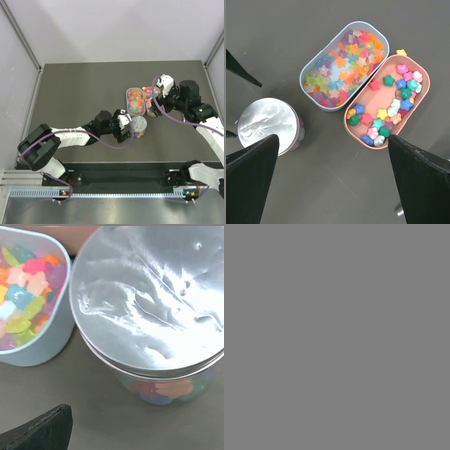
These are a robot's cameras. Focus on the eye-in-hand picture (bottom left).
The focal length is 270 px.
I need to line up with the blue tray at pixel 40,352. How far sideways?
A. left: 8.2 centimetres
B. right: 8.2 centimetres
A. left: 8.2 centimetres
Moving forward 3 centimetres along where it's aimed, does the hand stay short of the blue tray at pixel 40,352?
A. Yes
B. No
A. Yes
